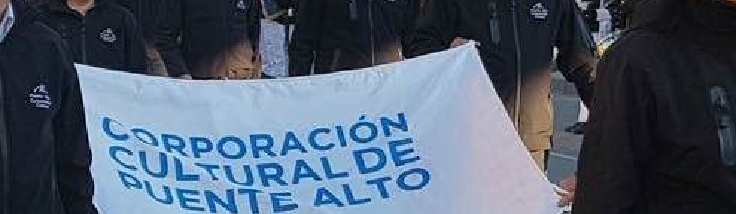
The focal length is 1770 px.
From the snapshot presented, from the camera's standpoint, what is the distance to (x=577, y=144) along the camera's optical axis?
1554 cm

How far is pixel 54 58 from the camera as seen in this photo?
4.59 meters

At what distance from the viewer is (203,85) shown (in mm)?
7101

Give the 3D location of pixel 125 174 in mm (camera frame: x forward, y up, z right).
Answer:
(6866, -263, -938)

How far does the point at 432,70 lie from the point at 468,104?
0.21m

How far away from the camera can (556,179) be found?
1307 cm

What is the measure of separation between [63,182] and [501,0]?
8.91 feet

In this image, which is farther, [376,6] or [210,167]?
[376,6]

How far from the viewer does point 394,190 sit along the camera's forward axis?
676 cm

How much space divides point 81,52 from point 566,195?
9.83ft

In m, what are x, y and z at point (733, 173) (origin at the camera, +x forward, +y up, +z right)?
(3.42, -0.13, 0.71)

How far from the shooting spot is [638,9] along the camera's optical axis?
3.70 metres

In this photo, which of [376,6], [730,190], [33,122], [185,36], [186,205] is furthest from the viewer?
[185,36]

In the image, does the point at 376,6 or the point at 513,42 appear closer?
the point at 513,42

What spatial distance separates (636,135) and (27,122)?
5.50 feet

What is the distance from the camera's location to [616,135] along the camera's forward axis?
3.53 m

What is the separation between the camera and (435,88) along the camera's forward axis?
6.88 metres

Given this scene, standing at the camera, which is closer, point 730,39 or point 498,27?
point 730,39

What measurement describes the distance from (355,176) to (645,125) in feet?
11.1

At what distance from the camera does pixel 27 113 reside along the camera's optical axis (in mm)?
4451

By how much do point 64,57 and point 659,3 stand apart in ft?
5.79

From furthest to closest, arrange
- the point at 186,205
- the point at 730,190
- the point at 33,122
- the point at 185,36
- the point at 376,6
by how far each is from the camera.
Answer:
the point at 185,36
the point at 376,6
the point at 186,205
the point at 33,122
the point at 730,190

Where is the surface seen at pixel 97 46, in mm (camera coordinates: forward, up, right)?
(8114, 276, -1238)
